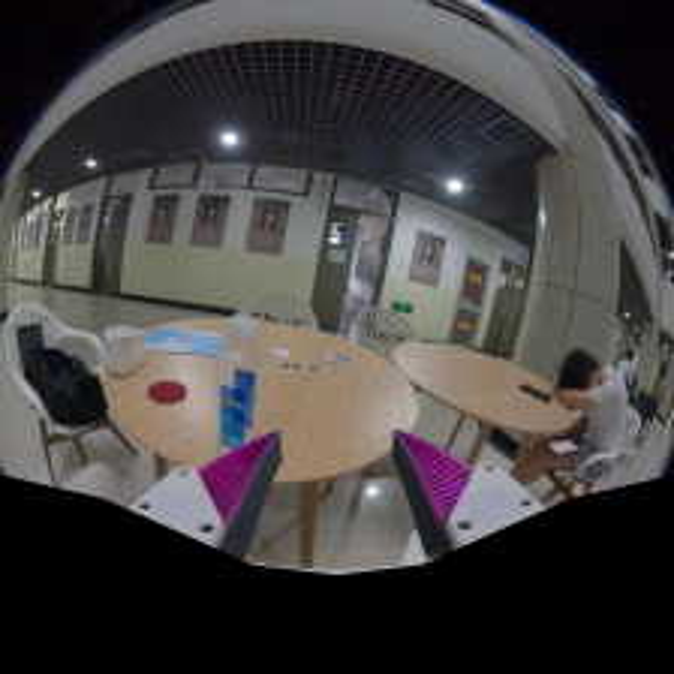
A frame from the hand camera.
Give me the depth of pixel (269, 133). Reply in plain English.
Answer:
Roughly 2.45 m.
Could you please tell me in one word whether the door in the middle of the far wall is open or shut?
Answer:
Open
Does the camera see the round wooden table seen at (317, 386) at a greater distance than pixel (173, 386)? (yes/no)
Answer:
yes
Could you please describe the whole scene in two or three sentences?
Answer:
This is an indoor hall with round wooden tables and white chairs, beside a wall hung with framed portraits under a dark grid ceiling. The nearer table holds a white pitcher, a dark red disc, a blue item and some small objects, and a black bag rests on a chair to the left. On the right, someone in a light top is sitting at another table.
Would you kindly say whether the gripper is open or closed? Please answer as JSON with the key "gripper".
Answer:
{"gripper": "open"}
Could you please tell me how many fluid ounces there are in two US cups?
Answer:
Two US cups contain 16 US fluid ounces.
